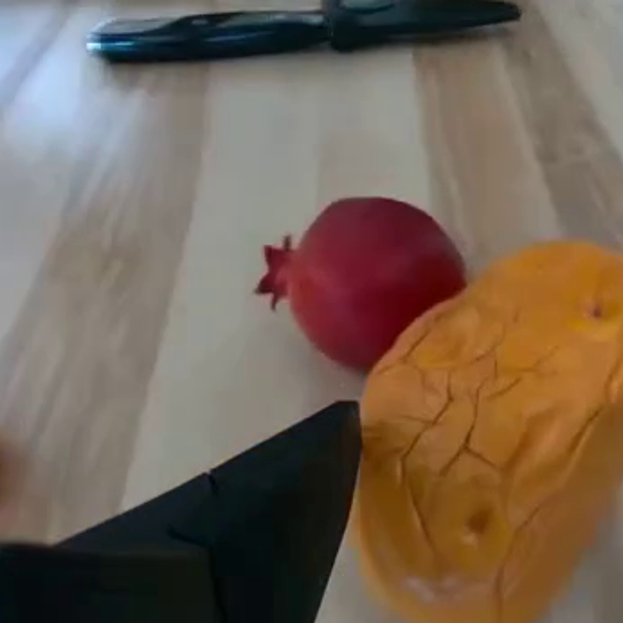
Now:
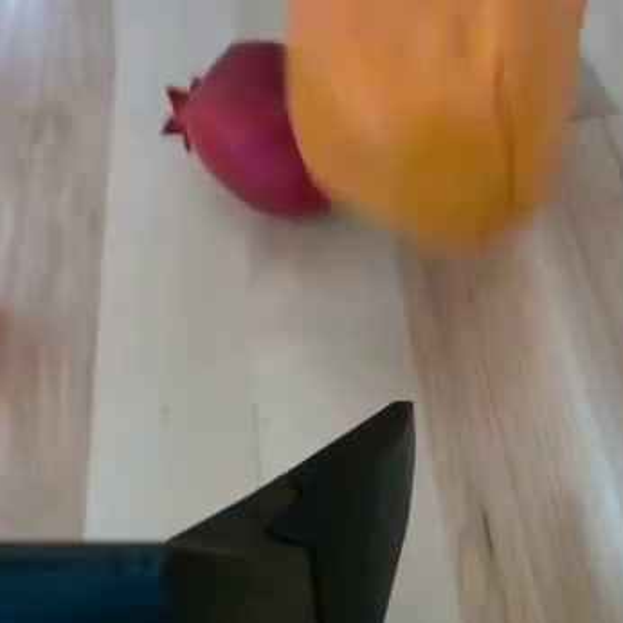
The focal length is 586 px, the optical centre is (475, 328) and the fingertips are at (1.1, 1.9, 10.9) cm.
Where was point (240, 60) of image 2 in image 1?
[347, 214]
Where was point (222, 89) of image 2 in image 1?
[323, 243]
